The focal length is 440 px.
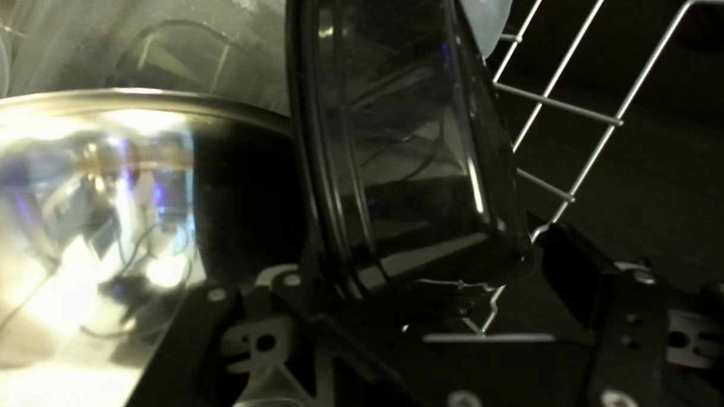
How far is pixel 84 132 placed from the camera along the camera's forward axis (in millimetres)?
157

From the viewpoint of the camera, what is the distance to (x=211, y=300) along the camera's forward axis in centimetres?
10.6

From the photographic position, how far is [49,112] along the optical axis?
148mm

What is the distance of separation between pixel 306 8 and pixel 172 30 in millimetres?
78

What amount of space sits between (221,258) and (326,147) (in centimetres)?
8.9

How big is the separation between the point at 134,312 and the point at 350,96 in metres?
0.126

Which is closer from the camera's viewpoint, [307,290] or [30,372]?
[307,290]

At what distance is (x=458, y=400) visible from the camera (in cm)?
7.0

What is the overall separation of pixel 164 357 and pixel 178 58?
134 mm

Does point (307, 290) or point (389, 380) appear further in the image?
point (307, 290)

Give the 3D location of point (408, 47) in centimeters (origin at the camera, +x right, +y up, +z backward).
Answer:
(1.4, 4.6, -12.8)

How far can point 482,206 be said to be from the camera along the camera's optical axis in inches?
5.00

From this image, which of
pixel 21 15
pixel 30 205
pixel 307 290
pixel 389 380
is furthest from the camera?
pixel 21 15

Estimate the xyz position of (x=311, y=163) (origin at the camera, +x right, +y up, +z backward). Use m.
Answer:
(-0.015, 0.012, -0.126)

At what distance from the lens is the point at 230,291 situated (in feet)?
0.359

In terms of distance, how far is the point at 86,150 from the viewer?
6.28 inches

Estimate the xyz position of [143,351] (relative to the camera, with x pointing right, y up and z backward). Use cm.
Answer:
(-8.7, -5.9, -17.4)

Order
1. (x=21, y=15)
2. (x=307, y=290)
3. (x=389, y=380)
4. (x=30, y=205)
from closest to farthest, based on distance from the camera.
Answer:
1. (x=389, y=380)
2. (x=307, y=290)
3. (x=30, y=205)
4. (x=21, y=15)

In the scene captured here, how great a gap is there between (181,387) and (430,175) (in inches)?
3.21

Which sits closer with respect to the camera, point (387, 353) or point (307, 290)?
point (387, 353)

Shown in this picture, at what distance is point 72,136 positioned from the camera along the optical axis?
156mm

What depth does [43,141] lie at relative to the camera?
15.3cm
